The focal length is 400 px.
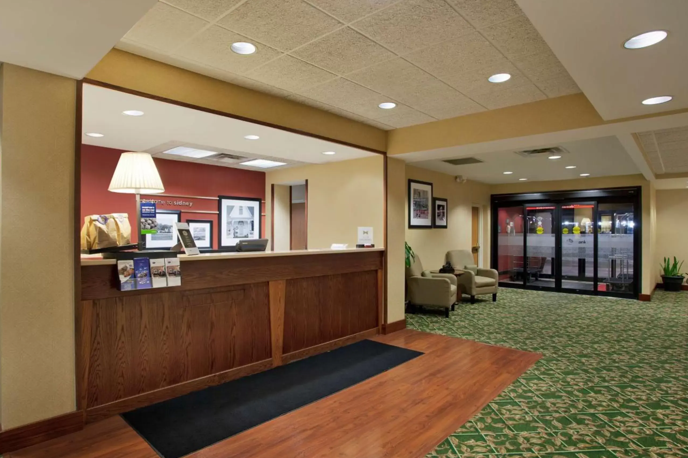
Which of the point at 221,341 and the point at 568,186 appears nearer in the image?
the point at 221,341

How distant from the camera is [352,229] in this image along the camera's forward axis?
19.1ft

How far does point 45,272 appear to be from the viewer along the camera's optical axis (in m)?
2.61

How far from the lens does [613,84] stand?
9.83ft

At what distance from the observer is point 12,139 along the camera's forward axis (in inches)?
98.3

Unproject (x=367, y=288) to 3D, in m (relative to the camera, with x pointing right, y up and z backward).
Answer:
(0.32, -0.80, -5.31)

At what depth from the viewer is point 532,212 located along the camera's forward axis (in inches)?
397

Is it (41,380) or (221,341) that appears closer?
(41,380)

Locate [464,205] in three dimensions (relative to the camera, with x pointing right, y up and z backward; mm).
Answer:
(2845, 564, -9375)

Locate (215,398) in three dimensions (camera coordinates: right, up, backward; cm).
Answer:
(-108, -142, -329)

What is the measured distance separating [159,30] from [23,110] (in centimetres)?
101

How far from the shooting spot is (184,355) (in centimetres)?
340

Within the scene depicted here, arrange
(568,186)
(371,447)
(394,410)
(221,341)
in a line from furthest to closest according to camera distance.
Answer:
(568,186) > (221,341) > (394,410) > (371,447)

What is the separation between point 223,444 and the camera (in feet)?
8.48

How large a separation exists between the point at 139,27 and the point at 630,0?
9.37 ft

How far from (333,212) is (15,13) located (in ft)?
15.0

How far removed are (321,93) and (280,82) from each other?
47 cm

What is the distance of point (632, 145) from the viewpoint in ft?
16.3

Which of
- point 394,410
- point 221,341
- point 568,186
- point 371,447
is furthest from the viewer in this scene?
point 568,186

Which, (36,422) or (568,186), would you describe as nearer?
(36,422)

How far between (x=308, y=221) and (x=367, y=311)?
1971mm

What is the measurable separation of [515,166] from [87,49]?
7.29 metres

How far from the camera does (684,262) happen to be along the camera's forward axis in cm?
989
